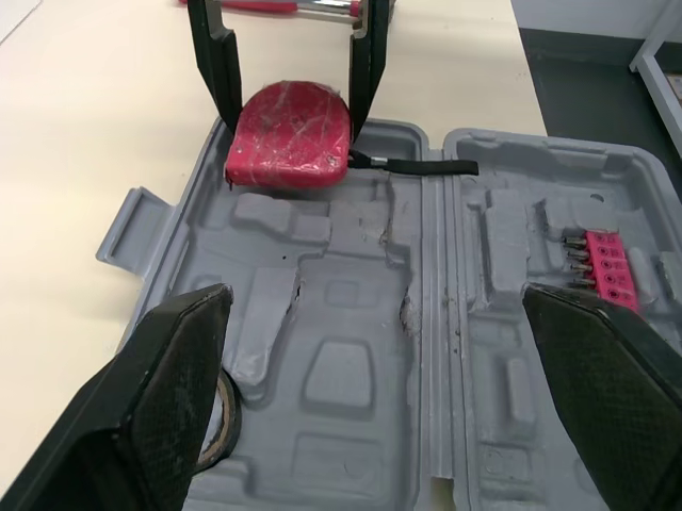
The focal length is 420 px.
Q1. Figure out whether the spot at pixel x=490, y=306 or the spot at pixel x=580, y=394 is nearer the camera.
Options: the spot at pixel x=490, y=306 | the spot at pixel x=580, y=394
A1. the spot at pixel x=580, y=394

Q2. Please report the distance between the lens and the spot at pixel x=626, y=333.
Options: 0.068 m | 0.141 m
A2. 0.068 m

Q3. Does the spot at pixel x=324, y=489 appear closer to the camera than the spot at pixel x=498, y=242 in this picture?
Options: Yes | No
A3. Yes

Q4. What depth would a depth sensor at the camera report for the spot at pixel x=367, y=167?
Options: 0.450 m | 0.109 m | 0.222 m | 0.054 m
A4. 0.222 m

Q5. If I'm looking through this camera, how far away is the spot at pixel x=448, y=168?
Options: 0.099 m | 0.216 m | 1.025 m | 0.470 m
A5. 0.216 m

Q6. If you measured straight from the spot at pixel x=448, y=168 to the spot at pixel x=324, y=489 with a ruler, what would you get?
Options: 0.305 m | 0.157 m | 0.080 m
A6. 0.157 m

